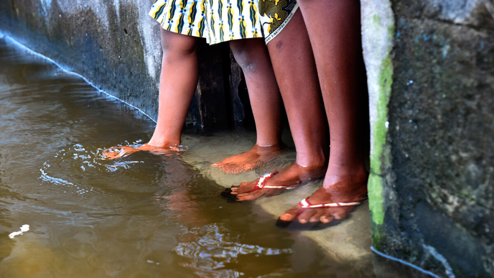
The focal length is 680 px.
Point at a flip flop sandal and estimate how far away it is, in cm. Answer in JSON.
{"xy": [314, 224], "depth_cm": 123.7}
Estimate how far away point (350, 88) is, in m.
1.27
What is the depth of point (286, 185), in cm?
142.3
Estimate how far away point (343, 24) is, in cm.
123.7
